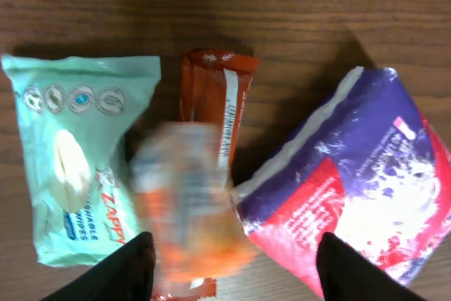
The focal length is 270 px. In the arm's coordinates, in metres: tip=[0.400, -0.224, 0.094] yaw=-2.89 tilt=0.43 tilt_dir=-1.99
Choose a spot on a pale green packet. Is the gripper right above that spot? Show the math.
Pale green packet: pixel (83, 96)
Spot straight below the gripper: (209, 205)
Offset right in the image ≈ -0.059 m
Offset up in the image ≈ 0.054 m
Image right, in the arm's axes = (cos(yaw), sin(yaw)) = (cos(-2.89), sin(-2.89)) = (-0.969, -0.249)
Image up, in the arm's axes = (-sin(yaw), cos(yaw)) = (0.249, -0.969)
Move = offset right × image right + offset up × image up = -0.059 × (-0.969, -0.249) + 0.054 × (0.249, -0.969) = (0.071, -0.038) m
Goal = tip + move = (0.400, -0.224) + (0.071, -0.038) = (0.471, -0.262) m
Distance to move = √(0.071² + (-0.038)²) = 0.081 m
Lined up (within 0.02 m)? 0.081 ≥ 0.02, so no
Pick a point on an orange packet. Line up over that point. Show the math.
Orange packet: pixel (217, 70)
Spot straight below the gripper: (209, 205)
Offset right in the image ≈ 0.009 m
Offset up in the image ≈ 0.071 m
Image right, in the arm's axes = (cos(yaw), sin(yaw)) = (cos(-2.89), sin(-2.89)) = (-0.969, -0.249)
Image up, in the arm's axes = (-sin(yaw), cos(yaw)) = (0.249, -0.969)
Move = offset right × image right + offset up × image up = 0.009 × (-0.969, -0.249) + 0.071 × (0.249, -0.969) = (0.009, -0.071) m
Goal = tip + move = (0.400, -0.224) + (0.009, -0.071) = (0.409, -0.295) m
Distance to move = √(0.009² + (-0.071)²) = 0.072 m
Lined up to begin with (within 0.02 m)? 0.072 ≥ 0.02, so no
